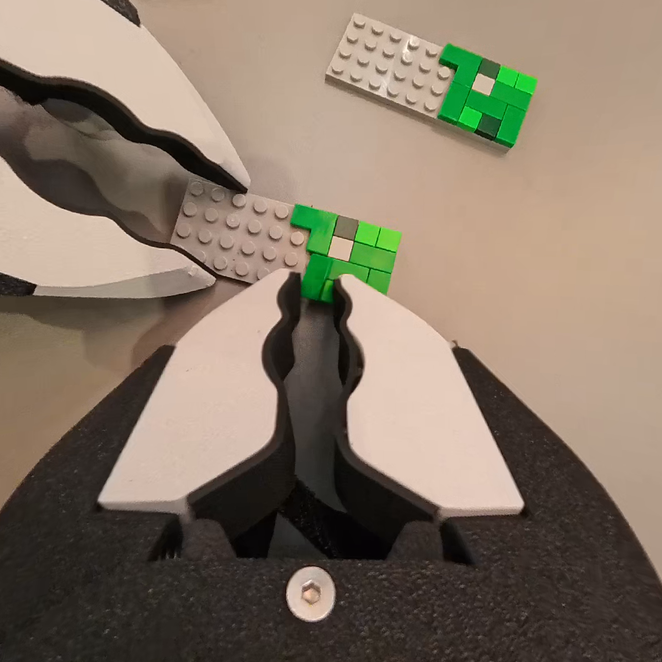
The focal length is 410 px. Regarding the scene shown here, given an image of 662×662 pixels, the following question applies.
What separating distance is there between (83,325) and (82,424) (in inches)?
3.28

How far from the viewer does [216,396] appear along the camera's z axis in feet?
0.266

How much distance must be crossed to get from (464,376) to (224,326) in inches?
2.20

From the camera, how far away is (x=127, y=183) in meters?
0.151

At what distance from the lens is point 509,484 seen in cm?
6.9

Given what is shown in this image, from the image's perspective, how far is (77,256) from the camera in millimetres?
106

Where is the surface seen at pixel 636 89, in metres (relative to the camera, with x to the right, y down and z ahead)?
(0.130, -0.104, 0.177)

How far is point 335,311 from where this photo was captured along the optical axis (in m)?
0.121

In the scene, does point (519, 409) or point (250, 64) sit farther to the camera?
point (250, 64)

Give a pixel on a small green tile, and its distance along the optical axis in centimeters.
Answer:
[316,282], 14.7 centimeters

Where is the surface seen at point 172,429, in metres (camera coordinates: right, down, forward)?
(-0.029, 0.017, 0.075)

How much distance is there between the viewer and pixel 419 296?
0.514 ft

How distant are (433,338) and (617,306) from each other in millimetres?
109

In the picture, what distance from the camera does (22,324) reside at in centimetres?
14.1

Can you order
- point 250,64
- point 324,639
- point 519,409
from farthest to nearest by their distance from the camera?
point 250,64 > point 519,409 > point 324,639

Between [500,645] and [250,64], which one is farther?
[250,64]

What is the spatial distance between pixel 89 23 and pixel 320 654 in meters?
0.137

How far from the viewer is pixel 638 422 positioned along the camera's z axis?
15.8 centimetres
